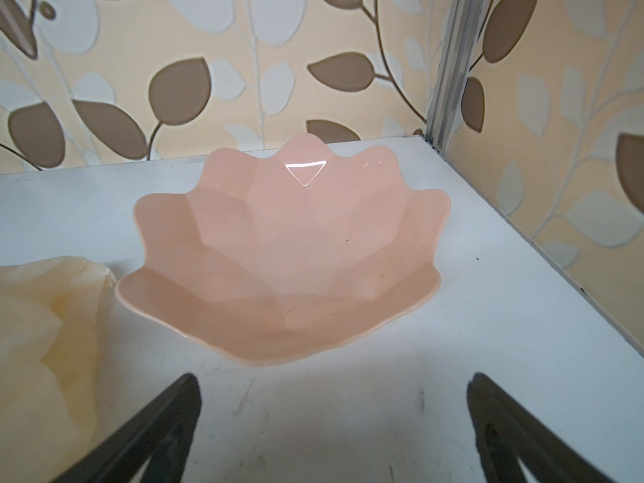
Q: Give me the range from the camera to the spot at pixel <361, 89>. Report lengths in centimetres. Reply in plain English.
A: Approximately 45 cm.
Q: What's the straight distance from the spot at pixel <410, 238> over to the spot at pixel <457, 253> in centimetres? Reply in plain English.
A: I get 7 cm.
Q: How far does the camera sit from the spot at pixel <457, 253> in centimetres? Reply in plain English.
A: Its depth is about 27 cm.
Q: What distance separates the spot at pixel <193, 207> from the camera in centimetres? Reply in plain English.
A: Close to 26 cm.
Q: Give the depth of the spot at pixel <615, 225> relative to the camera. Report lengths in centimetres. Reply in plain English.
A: Its depth is about 25 cm.
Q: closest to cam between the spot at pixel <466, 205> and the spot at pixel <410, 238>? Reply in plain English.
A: the spot at pixel <410, 238>
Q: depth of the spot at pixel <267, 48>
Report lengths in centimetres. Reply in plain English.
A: About 40 cm from the camera.
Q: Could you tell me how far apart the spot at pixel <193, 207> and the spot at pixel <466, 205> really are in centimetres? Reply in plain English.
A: Best guess: 31 cm.
